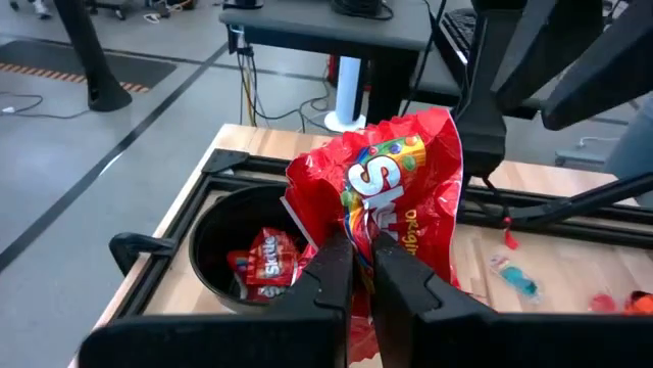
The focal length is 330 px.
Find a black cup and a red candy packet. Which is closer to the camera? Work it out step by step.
Black cup: pixel (250, 210), depth ≈ 38.0 cm
Red candy packet: pixel (378, 183), depth ≈ 9.6 cm
Depths: 9.6 < 38.0
Answer: red candy packet
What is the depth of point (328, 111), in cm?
231.9
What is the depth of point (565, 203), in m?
0.46
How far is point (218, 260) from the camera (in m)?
0.36
